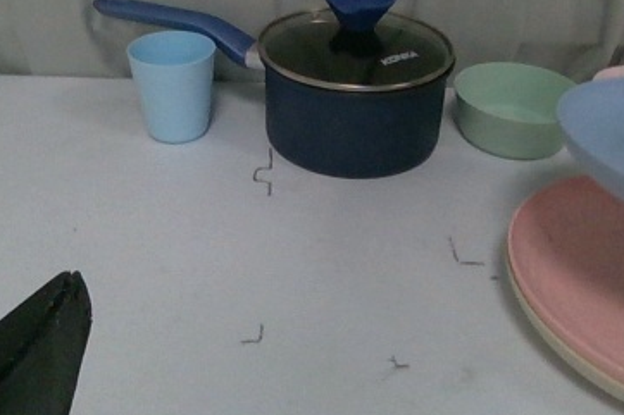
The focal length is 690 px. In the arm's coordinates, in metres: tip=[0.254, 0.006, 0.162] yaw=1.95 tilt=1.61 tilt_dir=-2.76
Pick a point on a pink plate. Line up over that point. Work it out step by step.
Pink plate: at (590, 257)
Going straight down, the gripper lands: below the picture
Error right in the picture ≈ 0.211 m
Error up in the picture ≈ 0.306 m
Picture right, in the arm's axes = (cos(yaw), sin(yaw)) = (cos(1.95), sin(1.95)) = (-0.370, 0.929)
Picture up, in the arm's axes = (-sin(yaw), cos(yaw)) = (-0.929, -0.370)
Move = error right × picture right + error up × picture up = 0.211 × (-0.370, 0.929) + 0.306 × (-0.929, -0.370) = (-0.362, 0.083) m
Target = tip + move = (0.254, 0.006) + (-0.362, 0.083) = (-0.108, 0.089) m
Length of the move = √((-0.362)² + 0.083²) = 0.371 m
Lined up before moving (within 0.02 m)? 0.371 ≥ 0.02, so no
